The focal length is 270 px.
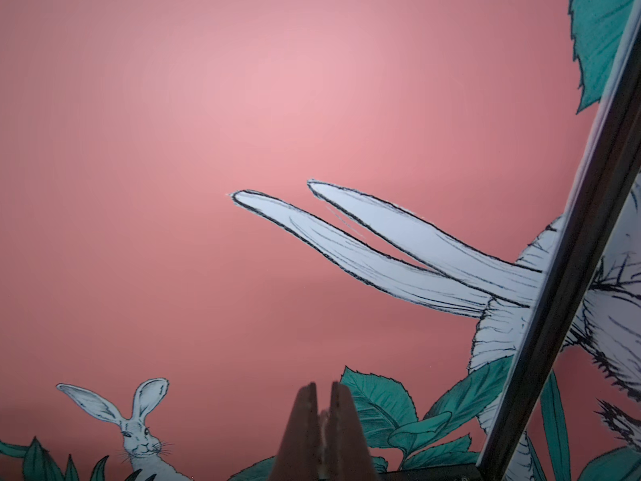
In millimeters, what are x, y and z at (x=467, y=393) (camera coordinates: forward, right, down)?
(480, 264, 257)

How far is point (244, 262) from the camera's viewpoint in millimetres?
363

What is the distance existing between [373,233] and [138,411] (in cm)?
48.1

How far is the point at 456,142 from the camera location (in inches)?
12.48

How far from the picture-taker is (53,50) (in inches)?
10.39

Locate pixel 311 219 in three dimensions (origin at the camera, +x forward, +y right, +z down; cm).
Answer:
(34.6, -1.2, -2.4)

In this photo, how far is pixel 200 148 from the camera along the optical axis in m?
0.308

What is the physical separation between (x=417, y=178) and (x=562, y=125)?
16.7 centimetres

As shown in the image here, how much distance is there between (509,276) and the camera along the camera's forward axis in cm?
38.6

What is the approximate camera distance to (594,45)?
0.281 metres

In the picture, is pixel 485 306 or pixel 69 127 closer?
pixel 69 127

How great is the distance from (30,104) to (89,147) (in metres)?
0.059

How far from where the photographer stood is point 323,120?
0.304m

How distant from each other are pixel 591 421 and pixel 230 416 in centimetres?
54.0

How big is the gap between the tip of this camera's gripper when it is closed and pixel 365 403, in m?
0.453

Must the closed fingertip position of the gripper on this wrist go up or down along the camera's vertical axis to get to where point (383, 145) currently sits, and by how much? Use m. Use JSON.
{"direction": "up", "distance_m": 0.155}

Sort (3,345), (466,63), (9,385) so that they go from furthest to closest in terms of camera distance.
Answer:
(9,385) > (3,345) > (466,63)

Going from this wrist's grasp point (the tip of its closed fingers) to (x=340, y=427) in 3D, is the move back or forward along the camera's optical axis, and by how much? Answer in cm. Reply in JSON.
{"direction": "back", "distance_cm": 2.3}

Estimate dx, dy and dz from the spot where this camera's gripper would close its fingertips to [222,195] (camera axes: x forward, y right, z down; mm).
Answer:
(234, -119, -104)

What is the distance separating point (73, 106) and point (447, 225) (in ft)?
1.462

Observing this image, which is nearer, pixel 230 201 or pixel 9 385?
pixel 230 201

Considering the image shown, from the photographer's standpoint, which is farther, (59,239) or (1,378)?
(1,378)

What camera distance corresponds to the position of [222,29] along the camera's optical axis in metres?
0.268

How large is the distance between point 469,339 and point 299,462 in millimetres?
455

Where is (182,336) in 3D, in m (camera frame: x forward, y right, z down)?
(0.400, -0.208, 0.136)

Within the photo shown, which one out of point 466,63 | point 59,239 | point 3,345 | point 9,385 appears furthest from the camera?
point 9,385

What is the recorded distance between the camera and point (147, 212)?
32.9cm
